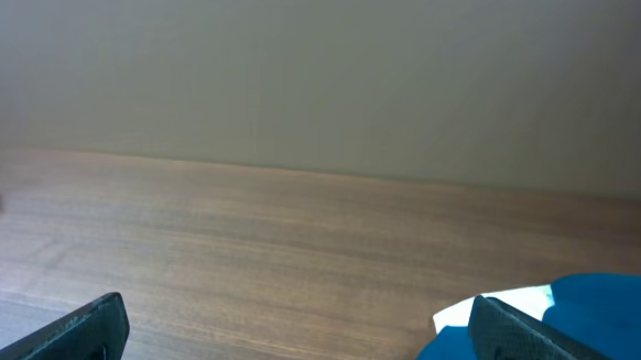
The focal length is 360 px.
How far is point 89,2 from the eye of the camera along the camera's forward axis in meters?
0.575

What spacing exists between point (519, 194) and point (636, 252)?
0.529 ft

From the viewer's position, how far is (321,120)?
23.53 inches

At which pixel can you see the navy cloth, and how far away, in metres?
[607,314], 0.313 metres

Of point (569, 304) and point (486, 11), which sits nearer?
point (569, 304)

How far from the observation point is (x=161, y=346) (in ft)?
0.983

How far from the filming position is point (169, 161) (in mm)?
671

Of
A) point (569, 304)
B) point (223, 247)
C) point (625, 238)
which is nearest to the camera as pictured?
point (569, 304)

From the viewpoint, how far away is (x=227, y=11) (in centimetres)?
54.5

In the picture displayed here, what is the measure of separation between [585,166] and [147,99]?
73.5cm

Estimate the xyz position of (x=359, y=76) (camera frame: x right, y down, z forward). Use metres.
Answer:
(0.060, -0.160, 0.555)

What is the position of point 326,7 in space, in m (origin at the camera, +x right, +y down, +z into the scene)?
(0.008, -0.252, 0.520)

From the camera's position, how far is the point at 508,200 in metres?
0.553

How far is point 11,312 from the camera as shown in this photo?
1.070 feet

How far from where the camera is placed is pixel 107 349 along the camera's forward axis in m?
0.083

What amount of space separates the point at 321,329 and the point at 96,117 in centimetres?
61.5

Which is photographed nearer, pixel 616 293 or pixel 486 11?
pixel 616 293

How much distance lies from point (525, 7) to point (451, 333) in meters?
0.435
